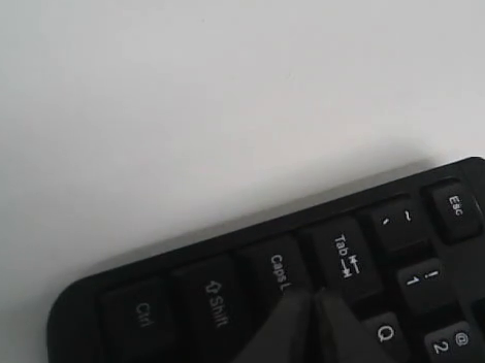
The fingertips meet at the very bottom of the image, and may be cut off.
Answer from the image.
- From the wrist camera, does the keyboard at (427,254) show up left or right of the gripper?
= right
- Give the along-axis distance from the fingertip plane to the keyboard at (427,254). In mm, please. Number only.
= 34
